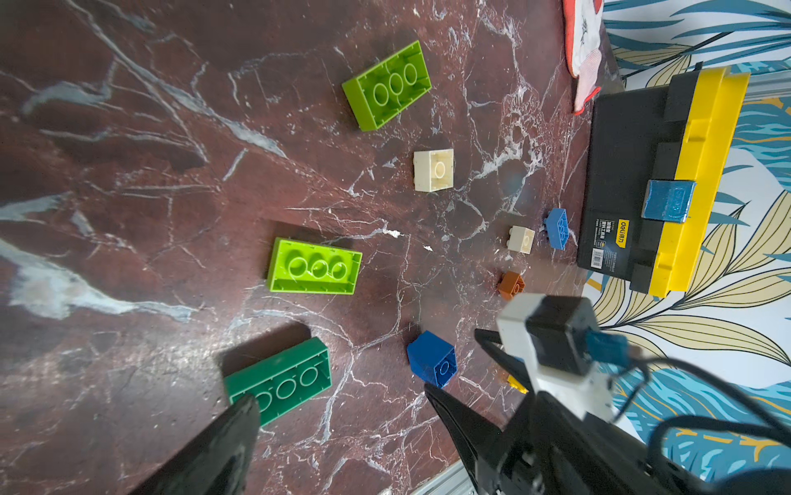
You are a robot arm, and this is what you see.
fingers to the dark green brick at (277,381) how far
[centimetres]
~12.0 centimetres
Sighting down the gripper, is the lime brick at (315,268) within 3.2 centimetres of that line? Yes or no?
no
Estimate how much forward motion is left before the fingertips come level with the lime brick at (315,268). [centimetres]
~10.8 centimetres
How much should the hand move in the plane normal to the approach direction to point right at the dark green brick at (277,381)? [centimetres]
left: 7.7 centimetres, down: 6.8 centimetres
